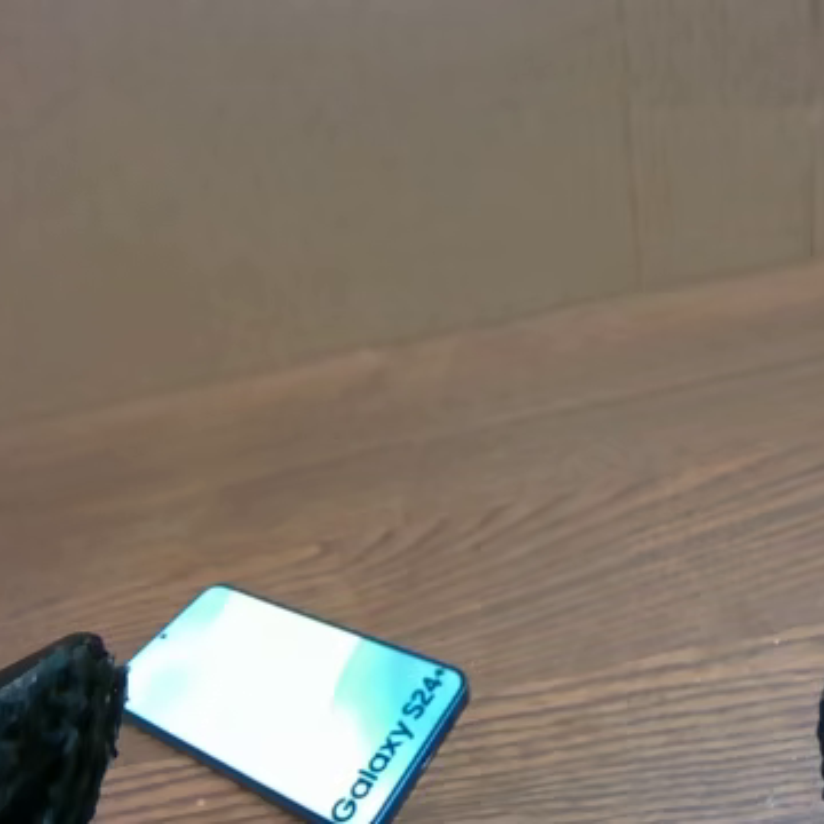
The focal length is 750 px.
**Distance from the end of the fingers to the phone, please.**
It measures 23.1 cm.

